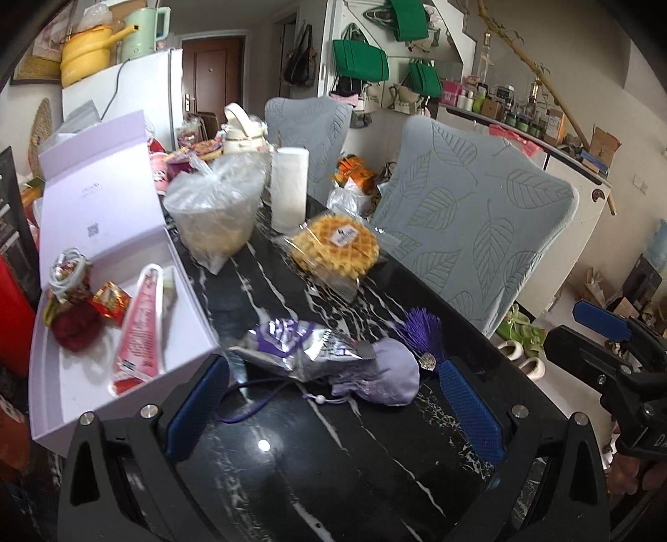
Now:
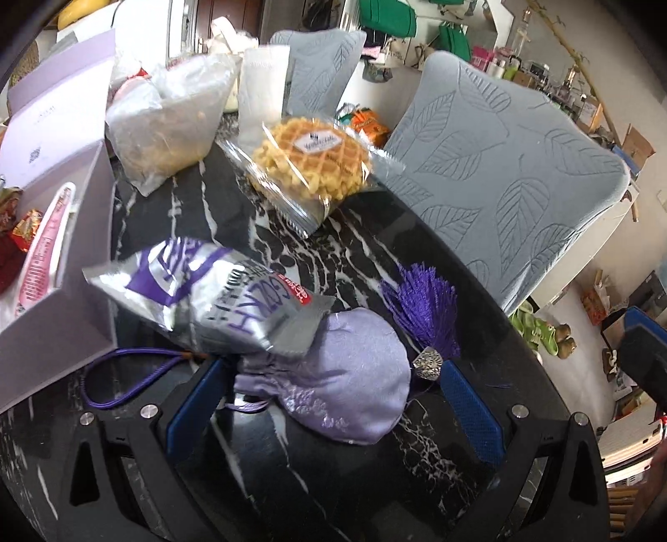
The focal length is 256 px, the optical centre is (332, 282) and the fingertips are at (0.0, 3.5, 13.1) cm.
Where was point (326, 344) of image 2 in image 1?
[377, 358]
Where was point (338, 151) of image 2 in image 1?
[358, 241]
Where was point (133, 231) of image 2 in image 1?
[215, 302]
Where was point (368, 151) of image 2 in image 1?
[375, 234]
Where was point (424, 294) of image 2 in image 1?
[420, 325]
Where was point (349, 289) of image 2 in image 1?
[377, 329]
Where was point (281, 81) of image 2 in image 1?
[304, 179]
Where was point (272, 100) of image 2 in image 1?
[299, 194]
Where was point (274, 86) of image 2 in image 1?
[300, 183]
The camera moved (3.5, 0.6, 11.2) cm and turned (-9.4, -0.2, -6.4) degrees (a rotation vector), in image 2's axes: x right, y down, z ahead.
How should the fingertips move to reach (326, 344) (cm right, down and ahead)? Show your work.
Same point in image 1: (377, 358)
Lens distortion: small
With the camera's turn undone = (377, 358) rotated by (9.4, 0.2, 6.4) degrees = (370, 319)
Shift in x = 370 - 326 = 44 px
Pixels from centre = 370 - 332 = 38 px
Depth = (focal length * move right - pixels from centre * move ahead) / shift = (256 * 3.5 - 38 * 11.2) / 44 = (896 - 425.6) / 44 = 470.4 / 44 = 10.7 cm
Right of the camera = (x - centre x) * depth / focal length = (326 - 332) * 10.7 / 256 = -0.3 cm
Down from the camera = (y - centre y) * depth / focal length = (344 - 282) * 10.7 / 256 = 2.6 cm
Offset = (right, down, depth) - fingertips = (-0.3, 2.6, 10.7) - (0.0, 3.5, 13.1) = (-0.3, -0.9, -2.4) cm
If I closed now, would that point be between the fingertips? maybe
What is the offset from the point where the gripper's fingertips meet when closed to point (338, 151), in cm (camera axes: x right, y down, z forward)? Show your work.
Same point in image 1: (358, 241)
Lens distortion: too large to triangulate
Estimated depth: about 17.7 cm
Right of the camera: about 0.5 cm
Down from the camera: about -9.9 cm
Offset = (right, down, depth) - fingertips = (0.5, -9.9, 17.7) - (0.0, 3.5, 13.1) = (0.5, -13.4, 4.6) cm
If I closed now, would that point be between the fingertips? no
